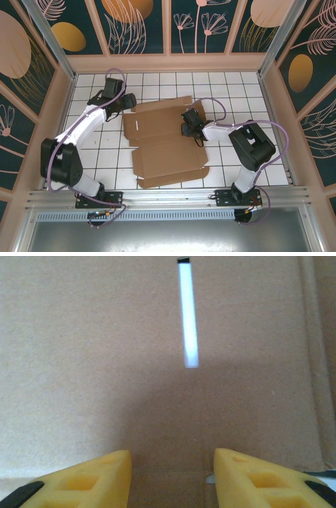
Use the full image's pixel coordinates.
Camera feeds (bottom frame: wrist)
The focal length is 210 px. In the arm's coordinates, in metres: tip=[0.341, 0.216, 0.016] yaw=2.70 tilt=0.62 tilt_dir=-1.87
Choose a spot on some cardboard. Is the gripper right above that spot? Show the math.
Cardboard: pixel (105, 361)
Spot straight below the gripper: (173, 458)
Error right in the image ≈ -0.034 m
Error up in the image ≈ 0.048 m
Image right, in the arm's axes = (cos(yaw), sin(yaw)) = (cos(2.70), sin(2.70)) = (-0.904, 0.427)
Image up, in the arm's axes = (-sin(yaw), cos(yaw)) = (-0.427, -0.904)
Move = error right × image right + error up × image up = -0.034 × (-0.904, 0.427) + 0.048 × (-0.427, -0.904) = (0.010, -0.058) m
New position = tip + move = (0.341, 0.216) + (0.010, -0.058) = (0.351, 0.158) m
Distance to move = √(0.010² + (-0.058)²) = 0.059 m
Lined up (within 0.02 m)? 0.059 ≥ 0.02, so no
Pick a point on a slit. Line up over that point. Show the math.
Slit: pixel (188, 314)
Spot straight below the gripper: (173, 458)
Error right in the image ≈ 0.009 m
Error up in the image ≈ 0.070 m
Image right, in the arm's axes = (cos(yaw), sin(yaw)) = (cos(2.70), sin(2.70)) = (-0.904, 0.427)
Image up, in the arm's axes = (-sin(yaw), cos(yaw)) = (-0.427, -0.904)
Move = error right × image right + error up × image up = 0.009 × (-0.904, 0.427) + 0.070 × (-0.427, -0.904) = (-0.038, -0.059) m
New position = tip + move = (0.341, 0.216) + (-0.038, -0.059) = (0.303, 0.157) m
Distance to move = √((-0.038)² + (-0.059)²) = 0.070 m
Lined up already (within 0.02 m)? 0.070 ≥ 0.02, so no
